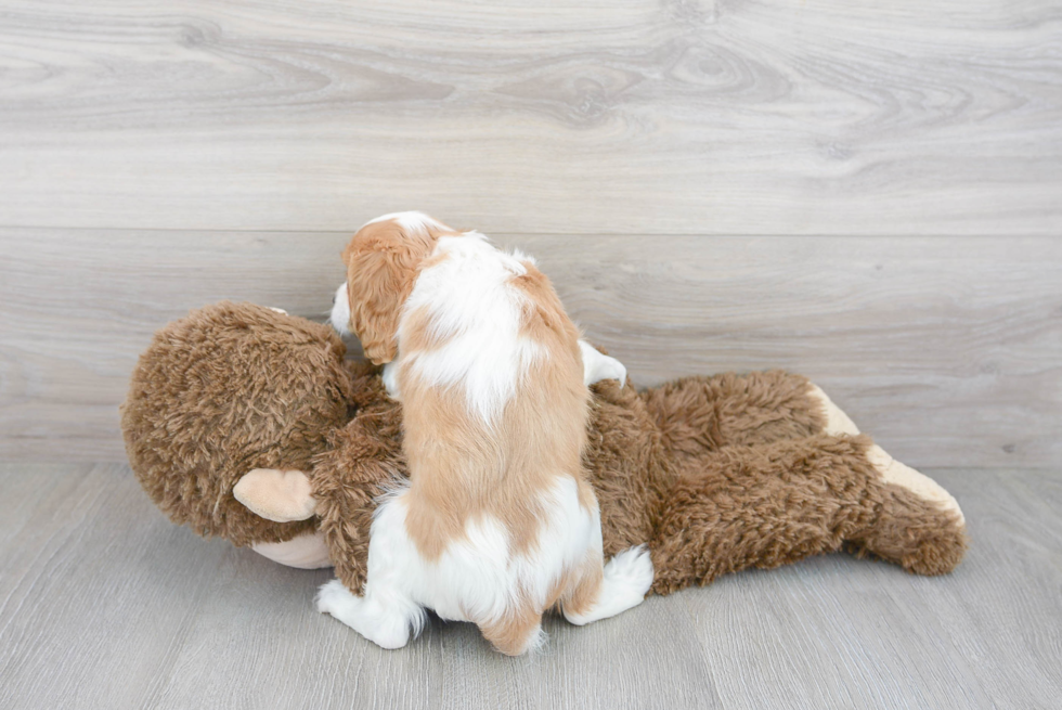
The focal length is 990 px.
Operator: How far does the brown plush toy lie from the point of view of this shot?
Robot: 725mm
Operator: Checking: how far is the puppy at (x=477, y=443) from my camera right now?
Robot: 596mm
Operator: How far away does the spot at pixel (x=776, y=159) sit from the point where this was shot?
Robot: 760mm
Operator: What's the distance to the spot at pixel (x=204, y=41) from the camera position?
Robot: 718mm
Operator: How much distance separates the camera from the spot at pixel (x=238, y=410)?
Robot: 642mm
Operator: distance camera the spot at pixel (x=844, y=457)
Robot: 716mm
